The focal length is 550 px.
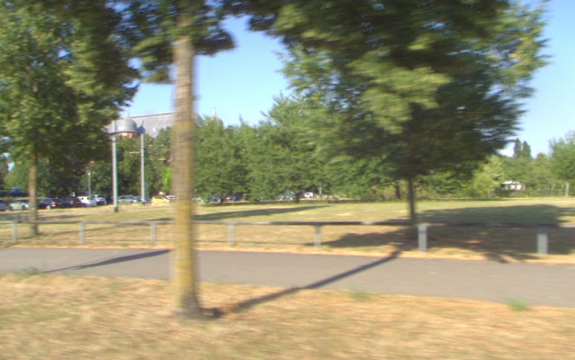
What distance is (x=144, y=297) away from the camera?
306 inches

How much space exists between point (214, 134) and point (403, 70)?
4844 centimetres

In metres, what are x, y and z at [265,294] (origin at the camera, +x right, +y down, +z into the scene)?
(-0.32, 1.57, 7.74)

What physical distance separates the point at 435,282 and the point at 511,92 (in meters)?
5.98

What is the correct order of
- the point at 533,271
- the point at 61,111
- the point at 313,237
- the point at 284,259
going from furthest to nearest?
the point at 61,111
the point at 313,237
the point at 284,259
the point at 533,271

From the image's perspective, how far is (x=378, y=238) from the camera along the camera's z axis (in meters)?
14.4

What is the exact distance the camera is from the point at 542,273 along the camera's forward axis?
29.9 feet

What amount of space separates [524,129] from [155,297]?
10253 millimetres

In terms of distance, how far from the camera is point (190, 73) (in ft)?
21.0

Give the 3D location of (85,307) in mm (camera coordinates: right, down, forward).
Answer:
(-2691, 1627, 7212)

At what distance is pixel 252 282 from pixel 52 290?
10.4 ft

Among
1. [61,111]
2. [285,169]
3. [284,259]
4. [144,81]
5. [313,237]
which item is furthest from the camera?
[285,169]

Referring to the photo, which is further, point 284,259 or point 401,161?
point 401,161

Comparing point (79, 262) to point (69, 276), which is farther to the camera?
point (79, 262)

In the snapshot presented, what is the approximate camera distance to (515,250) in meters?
11.9

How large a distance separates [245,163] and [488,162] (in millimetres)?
38436

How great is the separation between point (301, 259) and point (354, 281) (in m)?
2.74

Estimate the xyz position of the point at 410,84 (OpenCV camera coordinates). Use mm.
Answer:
(1376, -1026, 6259)

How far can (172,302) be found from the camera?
7260mm

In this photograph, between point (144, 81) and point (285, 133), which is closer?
point (144, 81)

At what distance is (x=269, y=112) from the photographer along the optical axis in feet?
157

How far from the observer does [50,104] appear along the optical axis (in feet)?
60.3

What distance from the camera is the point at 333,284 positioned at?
8.64 meters
